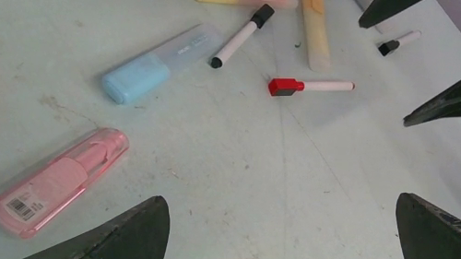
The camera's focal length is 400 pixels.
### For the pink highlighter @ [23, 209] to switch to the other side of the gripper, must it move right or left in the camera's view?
Right.

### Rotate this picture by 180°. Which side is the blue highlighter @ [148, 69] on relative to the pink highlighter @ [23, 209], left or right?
Left.

